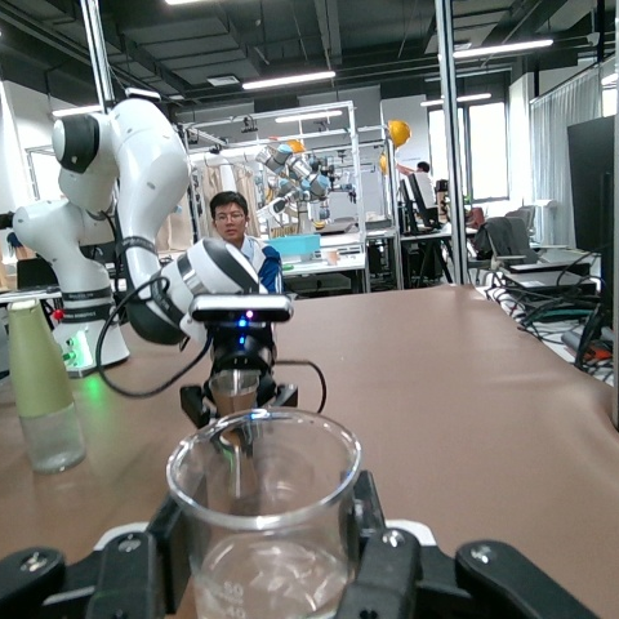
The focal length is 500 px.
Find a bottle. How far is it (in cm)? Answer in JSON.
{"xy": [36, 386], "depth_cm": 65.7}
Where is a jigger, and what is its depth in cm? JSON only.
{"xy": [236, 386], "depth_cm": 48.4}
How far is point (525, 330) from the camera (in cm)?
108.0
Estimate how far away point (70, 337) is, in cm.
113.6
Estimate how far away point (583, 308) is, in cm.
114.9
